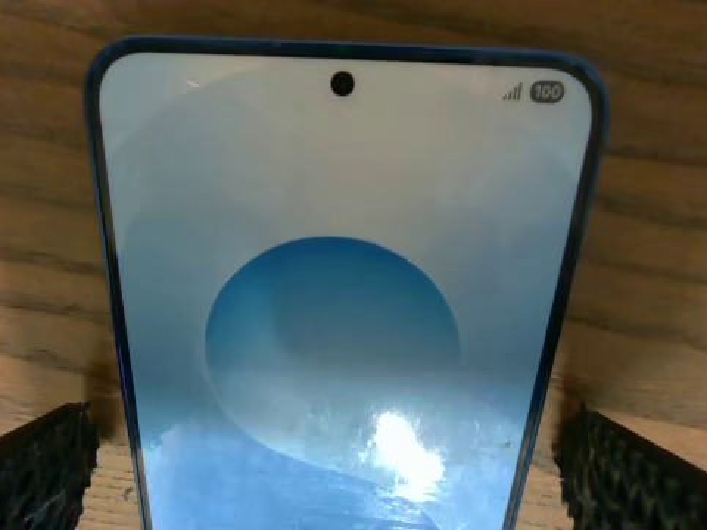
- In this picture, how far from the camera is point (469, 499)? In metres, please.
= 0.097
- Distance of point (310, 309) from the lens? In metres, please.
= 0.082
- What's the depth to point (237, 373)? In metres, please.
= 0.086
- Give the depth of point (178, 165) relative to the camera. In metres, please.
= 0.073
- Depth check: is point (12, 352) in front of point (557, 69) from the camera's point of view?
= No
